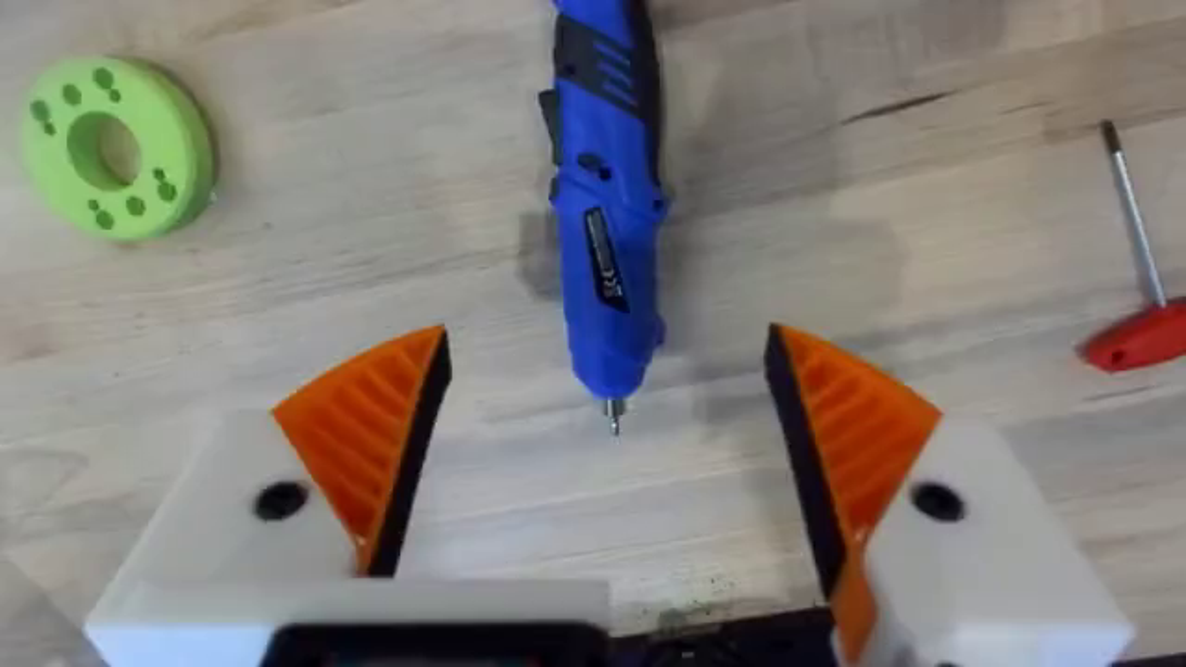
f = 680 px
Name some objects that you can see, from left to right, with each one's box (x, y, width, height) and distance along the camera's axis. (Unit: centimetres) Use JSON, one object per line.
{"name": "green plastic ring", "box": [22, 57, 193, 184], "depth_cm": 32.6}
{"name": "blue electric screwdriver", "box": [539, 0, 128, 435], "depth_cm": 30.0}
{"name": "red handled screwdriver", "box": [1082, 120, 104, 252], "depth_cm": 33.7}

